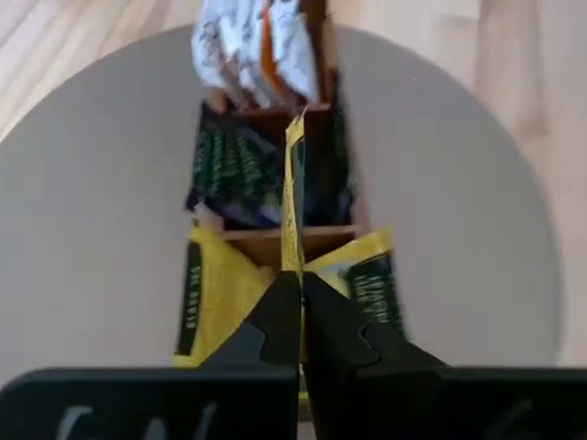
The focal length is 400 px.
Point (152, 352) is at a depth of 210 mm.
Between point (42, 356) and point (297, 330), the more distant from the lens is point (42, 356).
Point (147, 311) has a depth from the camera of 221 mm.
